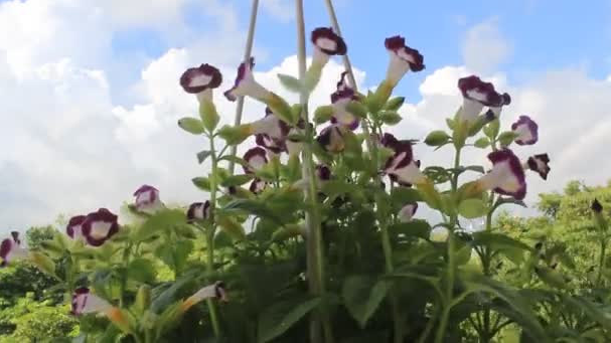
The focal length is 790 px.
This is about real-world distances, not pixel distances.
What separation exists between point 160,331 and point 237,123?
26 centimetres

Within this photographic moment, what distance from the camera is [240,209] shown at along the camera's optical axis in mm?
703

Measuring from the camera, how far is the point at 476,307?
752 mm

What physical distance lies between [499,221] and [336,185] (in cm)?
266

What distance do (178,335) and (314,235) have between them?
189mm

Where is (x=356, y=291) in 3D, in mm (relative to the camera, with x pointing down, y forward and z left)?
(103, 675, -44)

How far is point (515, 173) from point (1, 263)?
1.96ft

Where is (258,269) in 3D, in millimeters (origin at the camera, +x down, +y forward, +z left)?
(94, 759, 46)

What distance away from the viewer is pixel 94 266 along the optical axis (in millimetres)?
929

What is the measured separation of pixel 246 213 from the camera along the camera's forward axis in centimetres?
72

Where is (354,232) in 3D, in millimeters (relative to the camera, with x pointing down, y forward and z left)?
(62, 797, -50)

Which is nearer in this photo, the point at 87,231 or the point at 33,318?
the point at 87,231

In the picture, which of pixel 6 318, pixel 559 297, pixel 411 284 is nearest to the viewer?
pixel 411 284

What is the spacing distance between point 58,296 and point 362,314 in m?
3.49

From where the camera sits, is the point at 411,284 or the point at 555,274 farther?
the point at 555,274

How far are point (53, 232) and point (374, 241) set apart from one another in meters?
0.40

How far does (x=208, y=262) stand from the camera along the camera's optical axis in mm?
772

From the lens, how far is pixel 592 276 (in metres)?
1.02

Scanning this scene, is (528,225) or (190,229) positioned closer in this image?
(190,229)

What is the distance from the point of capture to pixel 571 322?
0.93m

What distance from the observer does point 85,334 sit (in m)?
0.87

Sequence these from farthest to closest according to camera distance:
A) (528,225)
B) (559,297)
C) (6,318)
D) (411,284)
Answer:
(6,318) → (528,225) → (559,297) → (411,284)

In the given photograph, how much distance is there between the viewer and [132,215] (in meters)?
0.86
